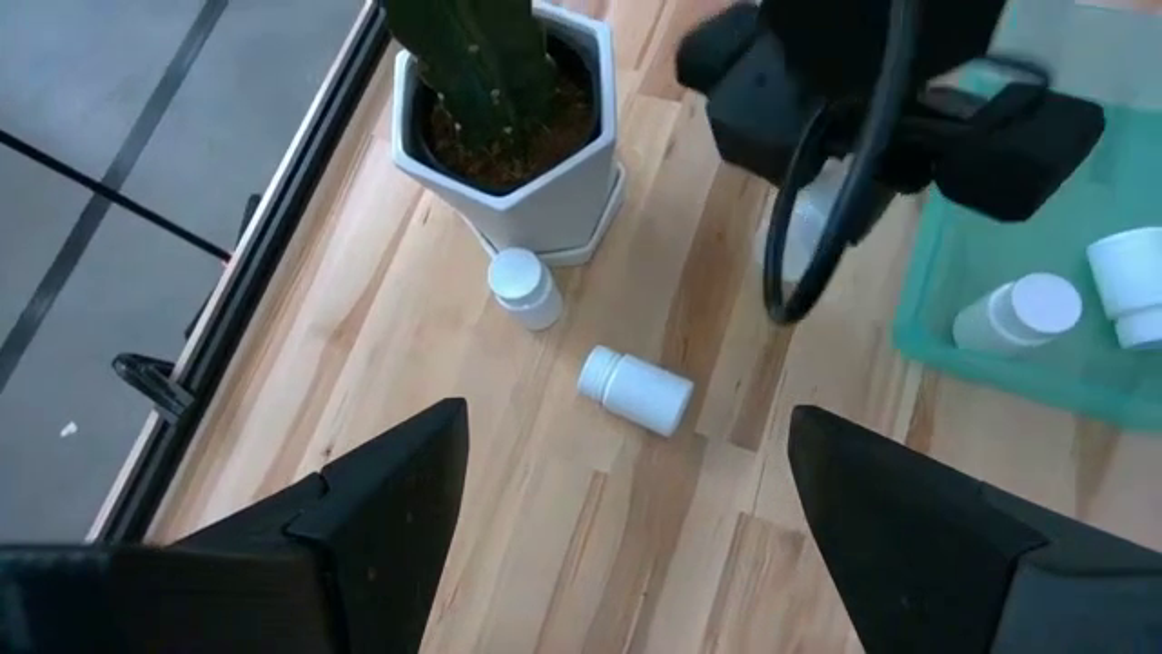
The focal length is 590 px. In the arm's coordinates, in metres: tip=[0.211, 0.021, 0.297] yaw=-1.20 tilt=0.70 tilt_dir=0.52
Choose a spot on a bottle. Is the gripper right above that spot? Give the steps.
Bottle: pixel (640, 391)
Spot straight below the gripper: (659, 510)
Offset right in the picture ≈ -0.009 m
Offset up in the picture ≈ 0.072 m
Picture right, in the arm's axes = (cos(yaw), sin(yaw)) = (cos(-1.20), sin(-1.20)) = (0.362, -0.932)
Picture up, in the arm's axes = (-sin(yaw), cos(yaw)) = (0.932, 0.362)
Move = offset right × picture right + offset up × picture up = -0.009 × (0.362, -0.932) + 0.072 × (0.932, 0.362) = (0.064, 0.034) m
Target = tip + move = (0.211, 0.021) + (0.064, 0.034) = (0.275, 0.055) m
Distance to move = √(0.064² + 0.034²) = 0.072 m
Lined up (within 0.02 m)? 0.072 ≥ 0.02, so no
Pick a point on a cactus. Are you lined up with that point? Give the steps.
Cactus: pixel (474, 39)
Spot straight below the gripper: (659, 510)
Offset right in the picture ≈ -0.072 m
Offset up in the picture ≈ 0.193 m
Picture right, in the arm's axes = (cos(yaw), sin(yaw)) = (cos(-1.20), sin(-1.20)) = (0.362, -0.932)
Picture up, in the arm's axes = (-sin(yaw), cos(yaw)) = (0.932, 0.362)
Move = offset right × picture right + offset up × picture up = -0.072 × (0.362, -0.932) + 0.193 × (0.932, 0.362) = (0.154, 0.137) m
Target = tip + move = (0.211, 0.021) + (0.154, 0.137) = (0.365, 0.158) m
Distance to move = √(0.154² + 0.137²) = 0.206 m
Lined up (within 0.02 m)? 0.206 ≥ 0.02, so no
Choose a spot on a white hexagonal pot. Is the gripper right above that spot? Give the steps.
White hexagonal pot: pixel (551, 218)
Spot straight below the gripper: (659, 510)
Offset right in the picture ≈ -0.059 m
Offset up in the picture ≈ 0.169 m
Picture right, in the arm's axes = (cos(yaw), sin(yaw)) = (cos(-1.20), sin(-1.20)) = (0.362, -0.932)
Picture up, in the arm's axes = (-sin(yaw), cos(yaw)) = (0.932, 0.362)
Move = offset right × picture right + offset up × picture up = -0.059 × (0.362, -0.932) + 0.169 × (0.932, 0.362) = (0.136, 0.116) m
Target = tip + move = (0.211, 0.021) + (0.136, 0.116) = (0.347, 0.137) m
Distance to move = √(0.136² + 0.116²) = 0.179 m
Lined up (within 0.02 m)? 0.179 ≥ 0.02, so no
